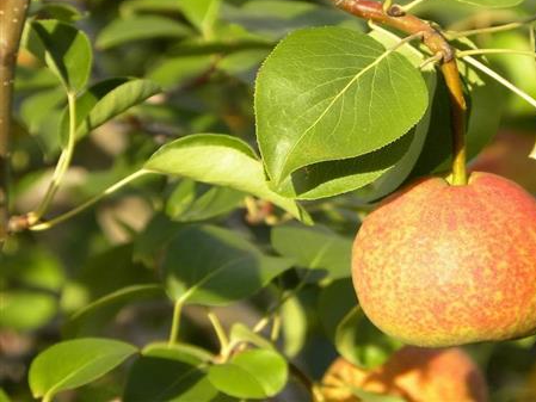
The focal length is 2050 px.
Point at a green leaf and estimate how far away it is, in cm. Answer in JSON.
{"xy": [332, 99], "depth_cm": 65.3}
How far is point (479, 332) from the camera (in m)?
0.671
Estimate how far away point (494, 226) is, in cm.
67.1
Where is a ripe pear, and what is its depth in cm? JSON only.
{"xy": [461, 263], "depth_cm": 66.2}
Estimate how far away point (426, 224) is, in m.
0.673
